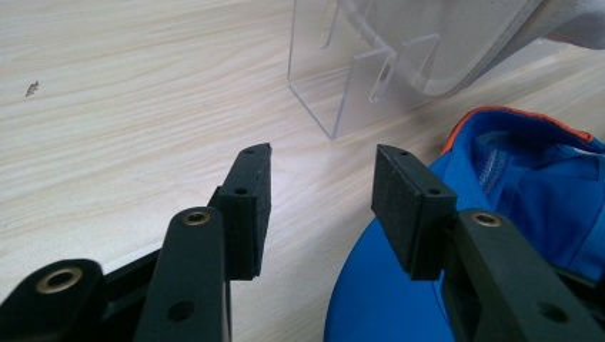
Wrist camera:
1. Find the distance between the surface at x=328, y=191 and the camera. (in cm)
It's roughly 19.5 cm from the lens.
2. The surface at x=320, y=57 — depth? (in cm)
About 24.4 cm from the camera.
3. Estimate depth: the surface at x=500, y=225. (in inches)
Looks like 2.7 in.
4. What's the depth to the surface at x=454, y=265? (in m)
Approximately 0.073 m.
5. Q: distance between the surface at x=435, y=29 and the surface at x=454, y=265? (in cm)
My estimate is 16.9 cm.
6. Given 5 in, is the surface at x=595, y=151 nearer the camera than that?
No
